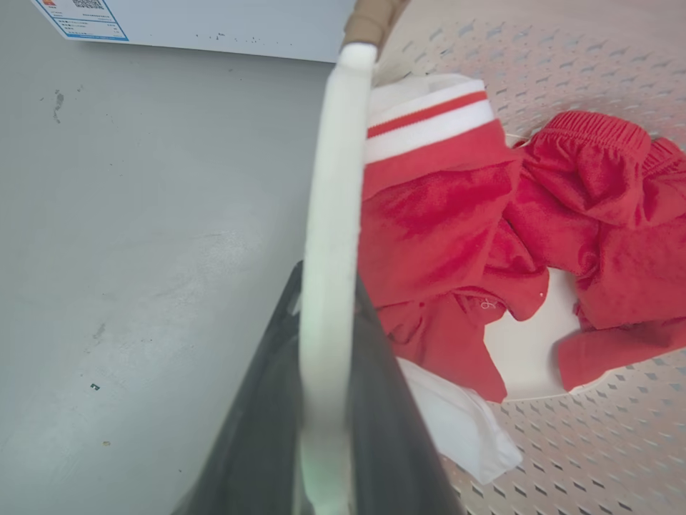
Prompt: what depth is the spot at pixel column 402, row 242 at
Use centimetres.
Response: Around 20.5 centimetres.

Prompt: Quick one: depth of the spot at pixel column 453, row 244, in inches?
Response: Roughly 7.9 inches from the viewpoint.

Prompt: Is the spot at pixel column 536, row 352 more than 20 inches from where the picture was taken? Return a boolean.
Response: false

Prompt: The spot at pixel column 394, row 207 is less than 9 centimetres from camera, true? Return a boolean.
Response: false

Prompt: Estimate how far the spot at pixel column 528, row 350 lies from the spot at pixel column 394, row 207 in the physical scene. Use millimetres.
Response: approx 197 millimetres

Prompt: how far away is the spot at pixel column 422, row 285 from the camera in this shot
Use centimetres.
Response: 20.1 centimetres from the camera.

